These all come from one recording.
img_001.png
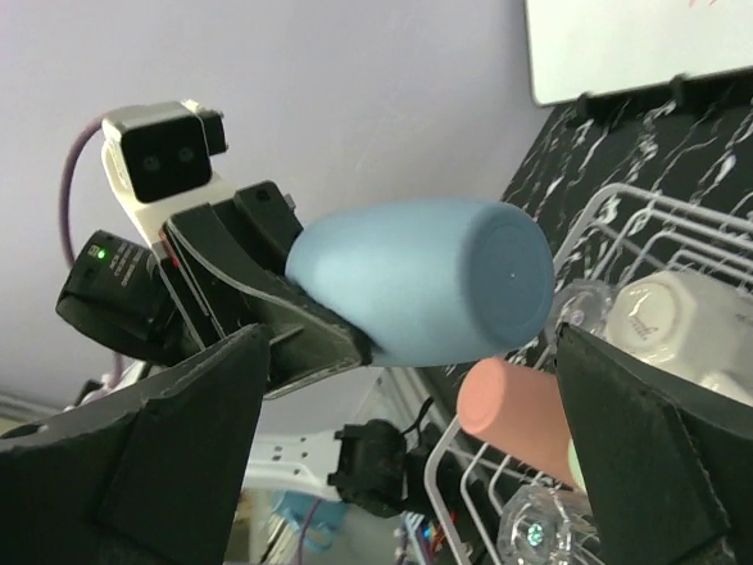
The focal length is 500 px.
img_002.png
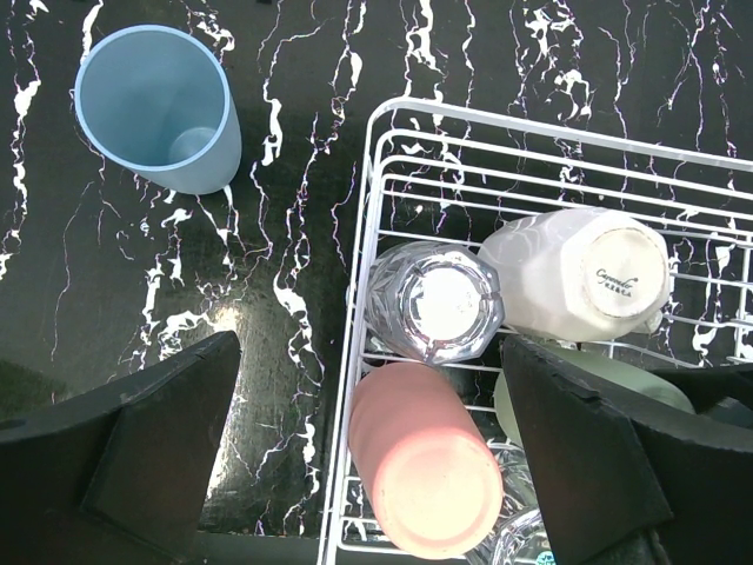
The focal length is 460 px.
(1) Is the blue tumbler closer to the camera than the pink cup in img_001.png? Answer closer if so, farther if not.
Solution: closer
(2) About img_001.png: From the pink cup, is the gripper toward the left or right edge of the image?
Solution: left
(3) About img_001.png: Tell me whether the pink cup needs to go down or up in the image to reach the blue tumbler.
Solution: up
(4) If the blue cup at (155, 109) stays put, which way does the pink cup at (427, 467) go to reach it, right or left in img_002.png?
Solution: left
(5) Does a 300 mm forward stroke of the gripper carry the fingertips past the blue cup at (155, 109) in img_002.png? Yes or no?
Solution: yes
